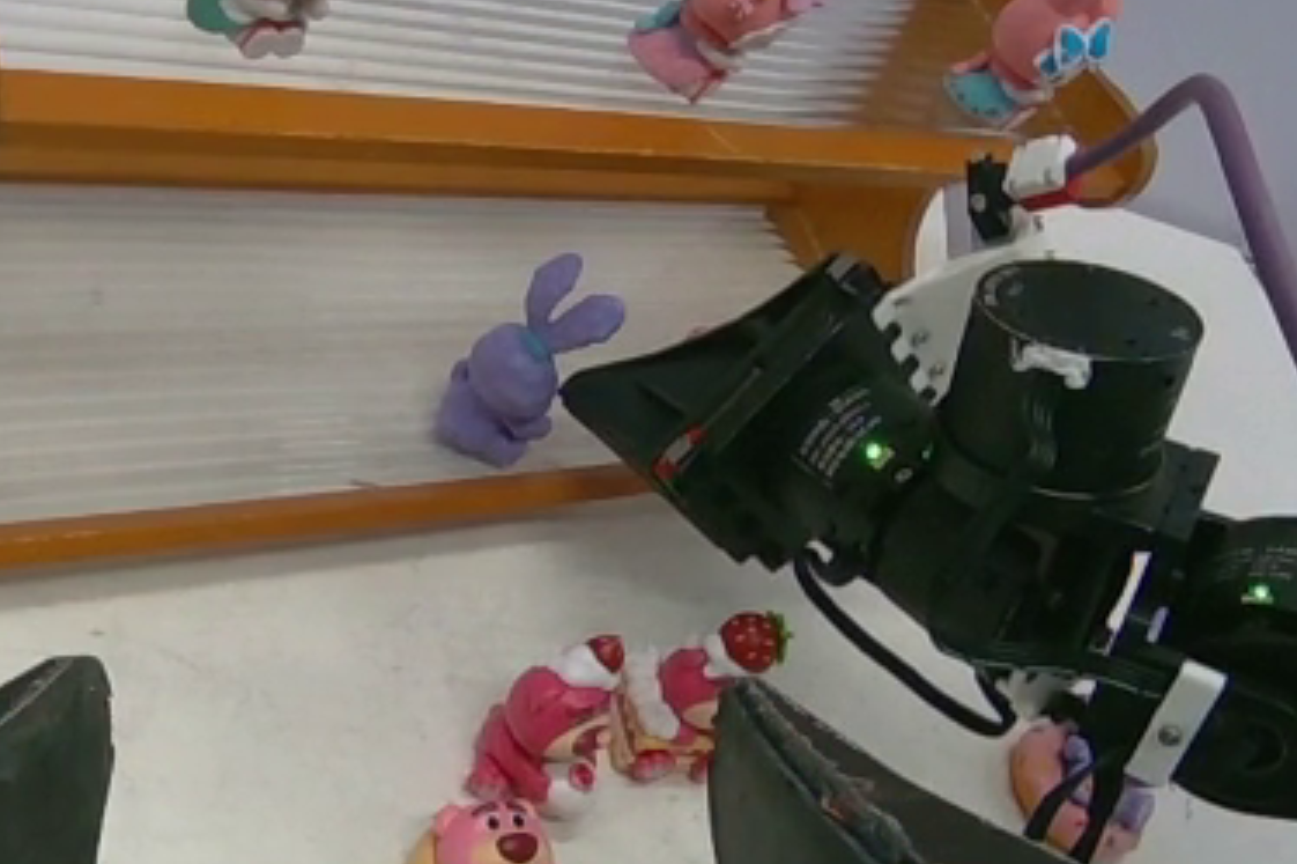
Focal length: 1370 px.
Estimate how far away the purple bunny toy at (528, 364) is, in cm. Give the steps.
Actual span ~ 3.4 cm
Edges: (489, 331), (558, 390)
Span in pixels = sqrt((558 - 489)**2 + (390 - 331)**2) = 91 px
Distance = focal length * actual span / span in pixels = 1370 * 3.4 / 91 = 51.2 cm
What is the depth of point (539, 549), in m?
0.533
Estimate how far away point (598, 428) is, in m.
0.502
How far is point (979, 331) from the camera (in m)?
0.351
